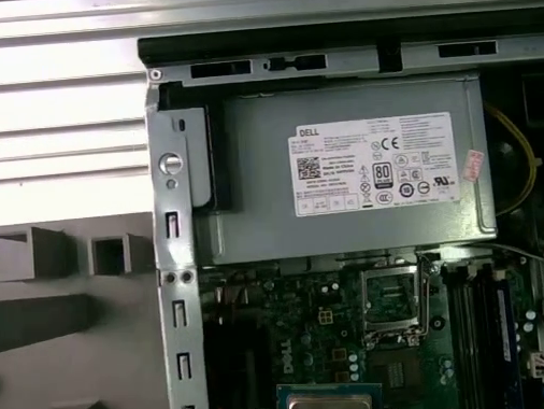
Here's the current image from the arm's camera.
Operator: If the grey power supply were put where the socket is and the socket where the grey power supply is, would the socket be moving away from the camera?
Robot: no
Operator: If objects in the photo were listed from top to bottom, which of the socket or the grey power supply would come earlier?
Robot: the grey power supply
